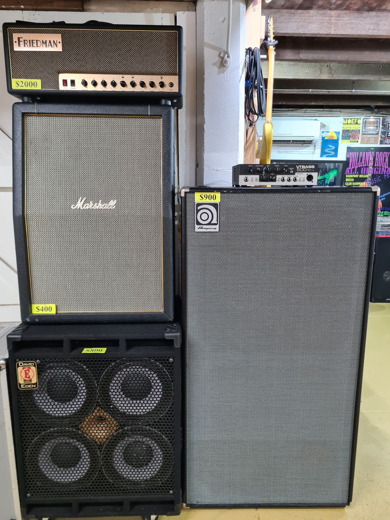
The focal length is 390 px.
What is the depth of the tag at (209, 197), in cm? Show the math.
Endpoints: (194, 197), (220, 197)
Actual size ≈ 8.5 cm
Size in the image = 220 - 194 = 26 px
Depth = focal length * actual size / size in the image = 390 * 8.5 / 26 = 127.5 cm
